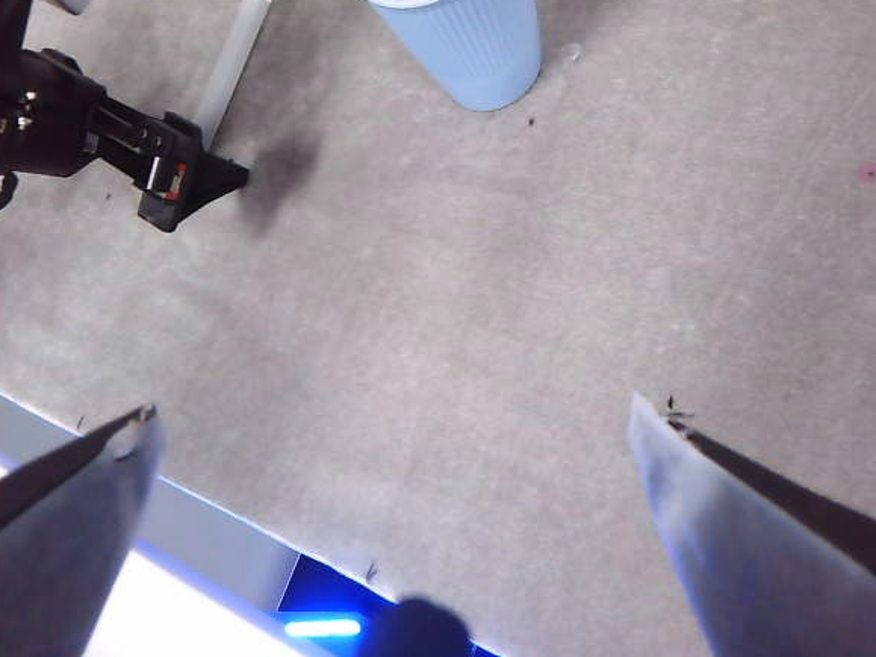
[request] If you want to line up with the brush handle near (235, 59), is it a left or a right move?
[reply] left
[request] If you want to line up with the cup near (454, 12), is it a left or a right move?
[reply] right
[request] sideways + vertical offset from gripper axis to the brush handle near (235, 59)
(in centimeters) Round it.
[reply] left by 11 centimeters, up by 5 centimeters
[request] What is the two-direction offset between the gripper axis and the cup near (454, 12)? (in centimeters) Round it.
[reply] right by 2 centimeters, up by 8 centimeters
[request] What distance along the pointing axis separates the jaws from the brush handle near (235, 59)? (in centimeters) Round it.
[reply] about 37 centimeters
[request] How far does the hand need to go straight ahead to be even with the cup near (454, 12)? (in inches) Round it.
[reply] about 8 inches
